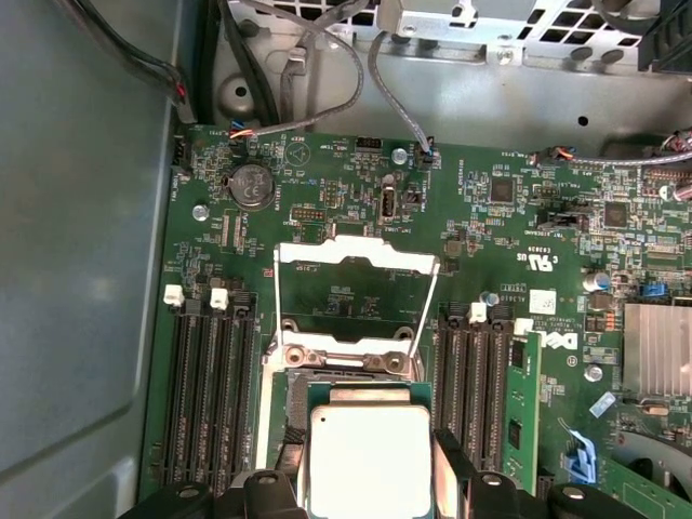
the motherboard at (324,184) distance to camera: 21.0 cm
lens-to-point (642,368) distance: 19.6 cm
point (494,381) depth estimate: 20.1 cm
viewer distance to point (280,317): 20.2 cm
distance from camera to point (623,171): 21.5 cm
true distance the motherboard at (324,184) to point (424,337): 8.9 cm
